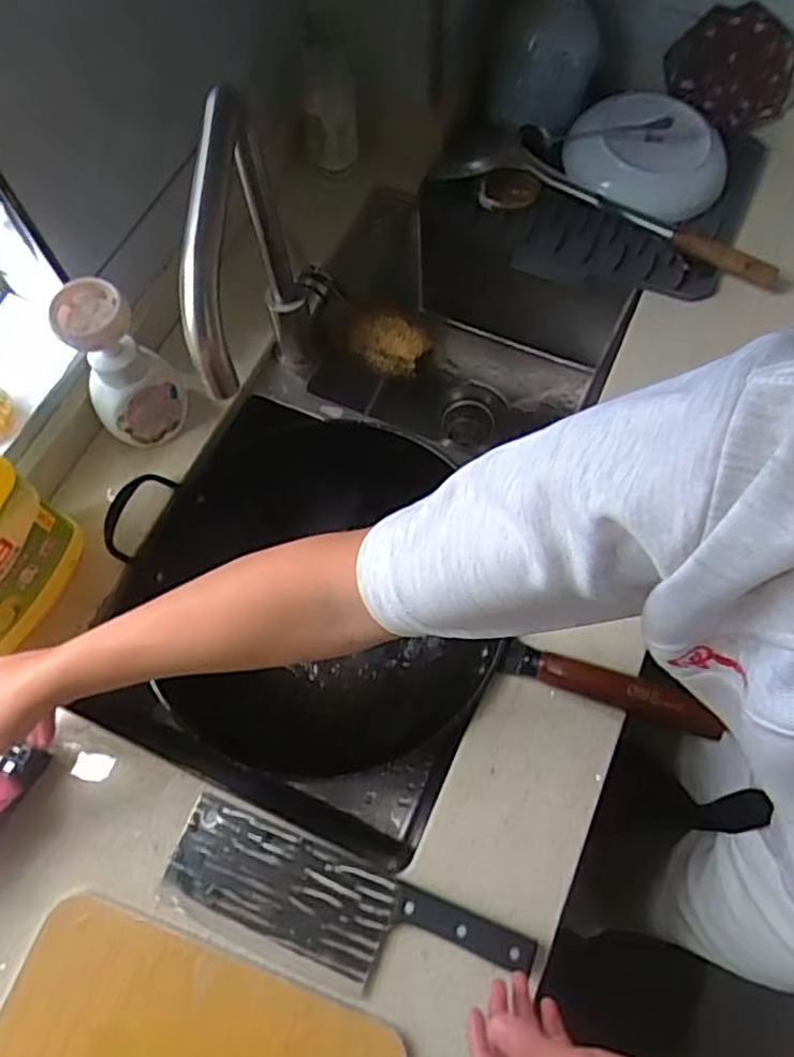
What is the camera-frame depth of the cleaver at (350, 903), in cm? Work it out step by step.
Edges: (190, 815), (529, 972)
Physical size across the line of sight ≈ 28.9 cm
Apparent size = √((529 - 190)² + (972 - 815)²) = 374 px
Focal length ≈ 700 px
Distance = focal length · physical size / apparent size = 700 · 28.9 / 374 = 54.1 cm
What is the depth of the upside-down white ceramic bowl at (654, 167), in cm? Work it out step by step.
Edges: (575, 121), (725, 186)
Physical size across the line of sight ≈ 19.3 cm
Apparent size = √((725 - 575)² + (186 - 121)²) = 163 px
Distance = focal length · physical size / apparent size = 700 · 19.3 / 163 = 82.9 cm
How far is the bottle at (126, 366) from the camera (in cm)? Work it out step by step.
Edges: (60, 289), (170, 440)
Physical size across the line of sight ≈ 17.2 cm
Apparent size = √((170 - 60)² + (440 - 289)²) = 187 px
Distance = focal length · physical size / apparent size = 700 · 17.2 / 187 = 64.4 cm
